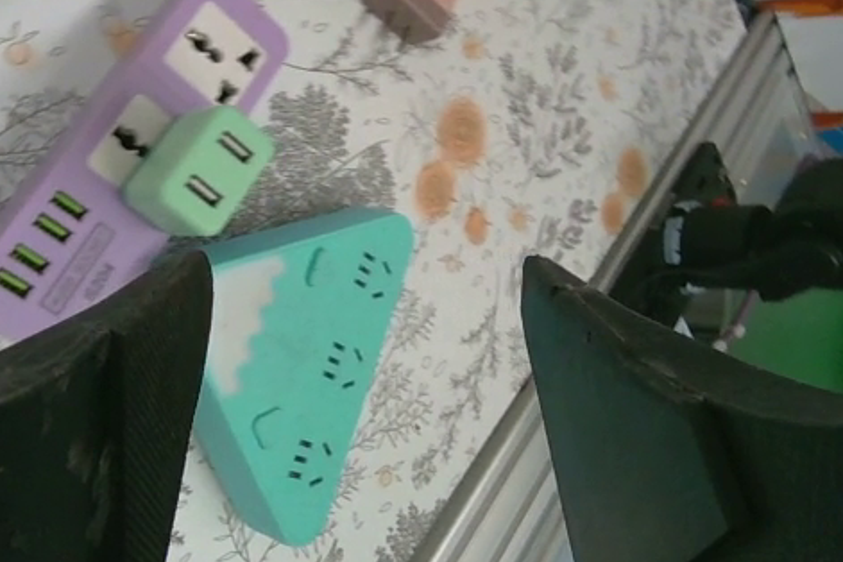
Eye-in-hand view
With x counting up from the image's left edge, would assigning the green plug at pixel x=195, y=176's x to the purple plastic power strip by mistake give an x that is too small or too large? Return JSON.
Answer:
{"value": "too large"}
Does the purple plastic power strip sit sideways between the green plug and the image's right edge? Return JSON.
Answer:
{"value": "no"}
